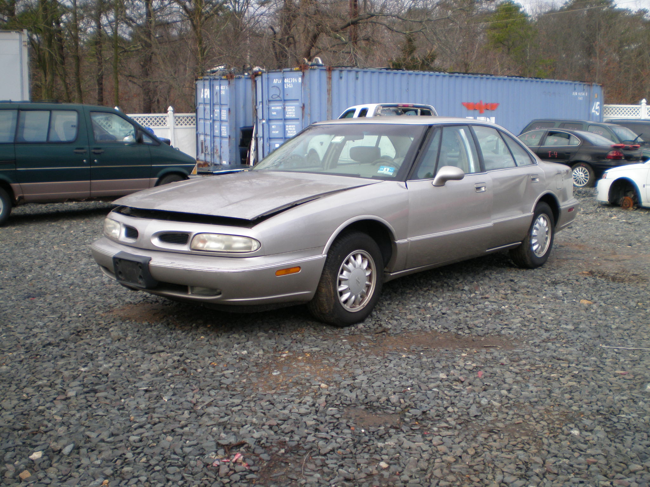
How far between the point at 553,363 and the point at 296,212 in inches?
73.3

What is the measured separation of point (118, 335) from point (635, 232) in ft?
24.6

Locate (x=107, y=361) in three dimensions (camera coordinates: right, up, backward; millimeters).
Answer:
(-1325, -721, -3727)

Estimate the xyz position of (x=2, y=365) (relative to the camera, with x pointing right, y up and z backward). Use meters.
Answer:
(-1.93, -0.73, -3.65)

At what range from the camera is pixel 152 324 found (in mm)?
4410

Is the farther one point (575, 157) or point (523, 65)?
point (523, 65)

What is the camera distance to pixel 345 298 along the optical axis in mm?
4309

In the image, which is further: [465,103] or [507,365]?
[465,103]

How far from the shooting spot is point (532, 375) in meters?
3.59

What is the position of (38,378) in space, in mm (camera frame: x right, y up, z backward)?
(-1624, -766, -3465)

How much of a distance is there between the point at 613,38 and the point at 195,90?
111 feet

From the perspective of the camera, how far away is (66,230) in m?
8.72

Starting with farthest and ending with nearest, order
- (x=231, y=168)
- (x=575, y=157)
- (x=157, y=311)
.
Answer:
(x=575, y=157)
(x=231, y=168)
(x=157, y=311)

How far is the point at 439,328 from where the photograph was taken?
444 centimetres

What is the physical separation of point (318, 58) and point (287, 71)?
3.67 ft

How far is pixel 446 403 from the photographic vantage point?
323cm

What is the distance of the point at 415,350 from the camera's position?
13.1ft

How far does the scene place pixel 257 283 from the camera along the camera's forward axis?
3.79 m

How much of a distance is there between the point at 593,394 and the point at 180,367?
236 centimetres

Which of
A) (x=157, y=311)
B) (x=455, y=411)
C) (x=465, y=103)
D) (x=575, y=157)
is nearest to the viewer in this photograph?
(x=455, y=411)

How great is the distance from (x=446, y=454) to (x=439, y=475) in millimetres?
179

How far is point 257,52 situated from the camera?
80.1 ft
